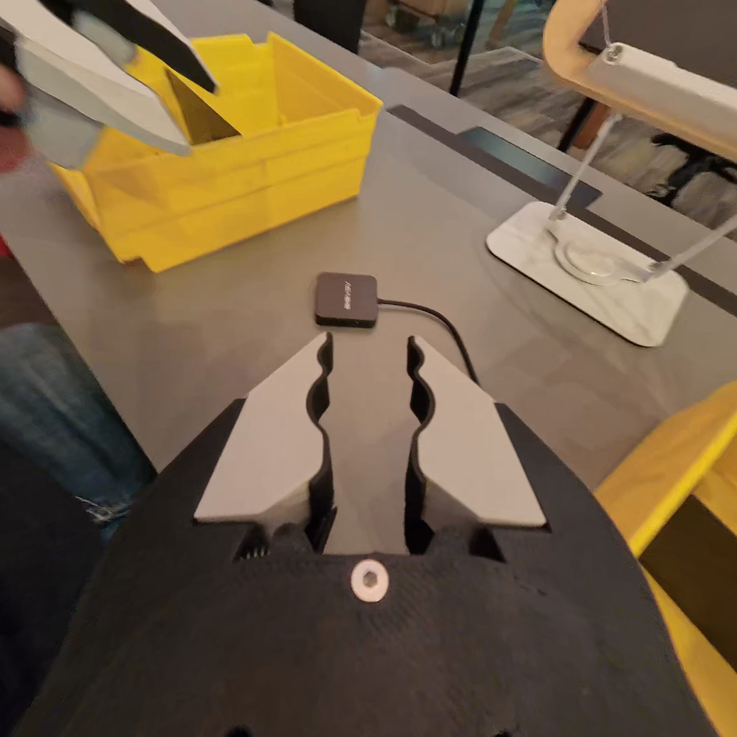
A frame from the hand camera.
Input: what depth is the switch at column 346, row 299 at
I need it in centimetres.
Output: 30.2 centimetres
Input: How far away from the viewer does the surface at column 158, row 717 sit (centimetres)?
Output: 3.7 centimetres
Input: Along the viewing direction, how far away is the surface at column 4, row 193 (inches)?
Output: 13.2 inches
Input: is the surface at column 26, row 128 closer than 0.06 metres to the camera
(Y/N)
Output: N
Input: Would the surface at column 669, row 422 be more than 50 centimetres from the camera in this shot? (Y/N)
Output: N
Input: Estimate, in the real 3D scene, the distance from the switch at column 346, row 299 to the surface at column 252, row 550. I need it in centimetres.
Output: 26.2 centimetres
